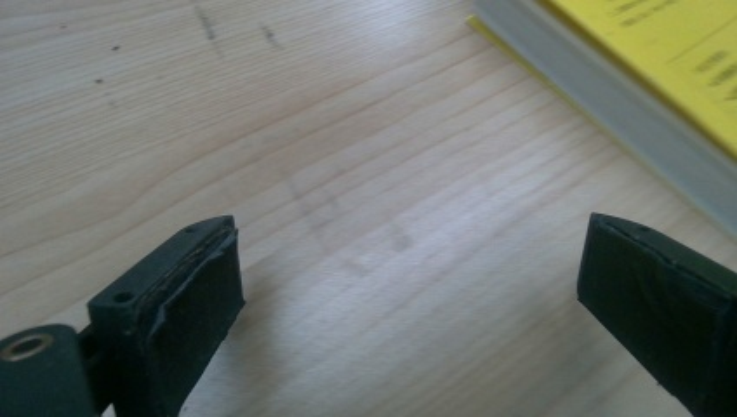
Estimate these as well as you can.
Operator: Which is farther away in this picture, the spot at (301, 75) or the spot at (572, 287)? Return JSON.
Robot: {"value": "spot at (301, 75)"}
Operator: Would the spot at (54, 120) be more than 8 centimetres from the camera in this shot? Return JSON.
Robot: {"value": true}
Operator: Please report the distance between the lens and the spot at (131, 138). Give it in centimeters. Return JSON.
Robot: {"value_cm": 12.9}
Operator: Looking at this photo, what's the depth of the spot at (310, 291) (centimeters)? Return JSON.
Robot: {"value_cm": 10.9}
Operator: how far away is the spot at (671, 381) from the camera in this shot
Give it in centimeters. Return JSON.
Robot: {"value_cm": 6.8}
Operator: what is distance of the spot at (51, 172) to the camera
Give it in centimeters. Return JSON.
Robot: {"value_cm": 12.3}
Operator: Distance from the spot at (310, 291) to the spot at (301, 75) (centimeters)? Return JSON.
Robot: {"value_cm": 8.3}
